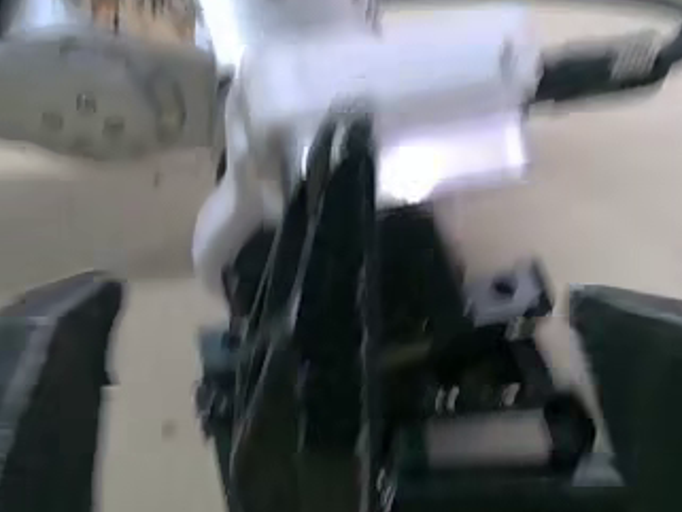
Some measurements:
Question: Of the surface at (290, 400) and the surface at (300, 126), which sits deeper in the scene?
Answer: surface at (300, 126)

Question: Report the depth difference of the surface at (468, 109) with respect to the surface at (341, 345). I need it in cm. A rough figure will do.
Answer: 4

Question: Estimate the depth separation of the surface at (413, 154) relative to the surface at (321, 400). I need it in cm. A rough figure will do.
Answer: 4

